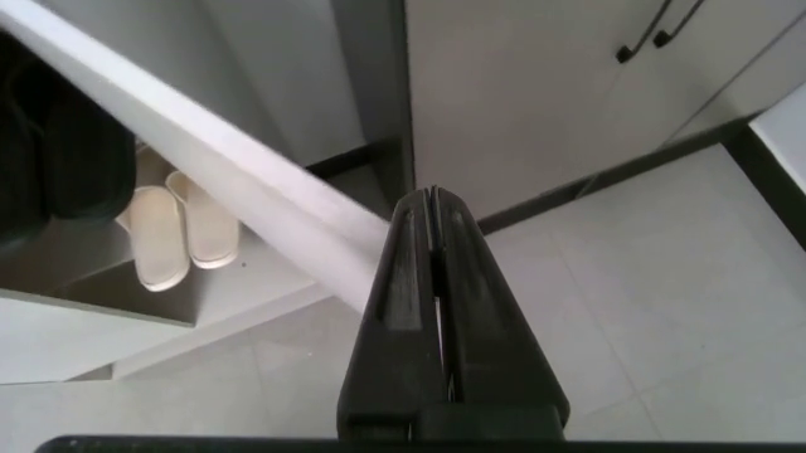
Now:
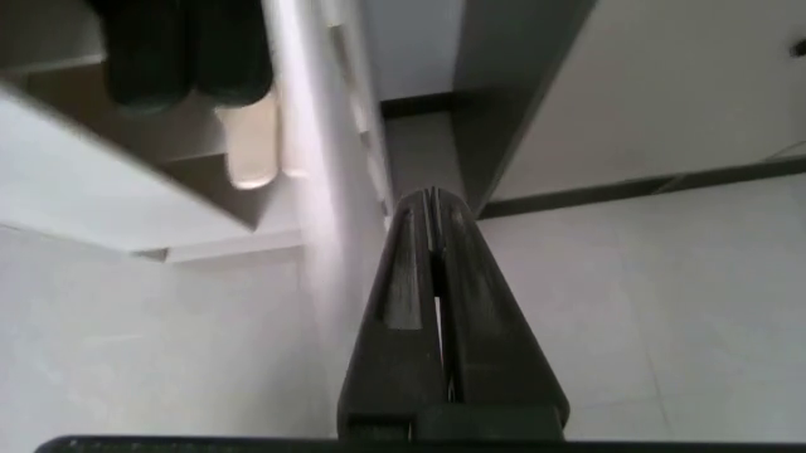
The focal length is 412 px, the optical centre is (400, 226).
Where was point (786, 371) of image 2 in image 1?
[747, 336]
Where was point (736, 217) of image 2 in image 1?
[660, 201]
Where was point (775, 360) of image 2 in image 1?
[734, 328]
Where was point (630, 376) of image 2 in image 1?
[606, 379]
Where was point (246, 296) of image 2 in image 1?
[204, 392]
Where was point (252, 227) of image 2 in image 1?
[191, 322]
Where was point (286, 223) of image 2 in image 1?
[228, 309]
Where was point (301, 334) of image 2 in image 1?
[269, 418]
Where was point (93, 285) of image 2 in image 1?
[36, 422]
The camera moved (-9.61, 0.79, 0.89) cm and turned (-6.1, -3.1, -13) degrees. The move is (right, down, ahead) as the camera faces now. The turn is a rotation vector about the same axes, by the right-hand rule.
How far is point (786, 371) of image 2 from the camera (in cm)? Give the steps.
Match in image 1: (747, 336)
Lens distortion: small
Corrected for the turn = (747, 336) rotated by (6.1, 3.1, 13) degrees = (744, 372)
Shift in x = 744 - 786 = -42 px
Pixels from centre = 744 - 400 = 344 px
Depth = (focal length · move right - pixels from centre · move ahead) / shift = (412 · (-9.61) - 344 · 0.89) / (-42) = (-3959.32 - 306.16) / (-42) = -4265.48 / (-42) = 101.6 cm
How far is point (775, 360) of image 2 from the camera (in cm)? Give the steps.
Match in image 1: (734, 328)
Lens distortion: small
Corrected for the turn = (734, 328) rotated by (6.1, 3.1, 13) degrees = (734, 362)
Shift in x = 734 - 775 = -41 px
Pixels from centre = 734 - 400 = 334 px
Depth = (focal length · move right - pixels from centre · move ahead) / shift = (412 · (-9.61) - 334 · 0.89) / (-41) = (-3959.32 - 297.26) / (-41) = -4256.58 / (-41) = 103.8 cm
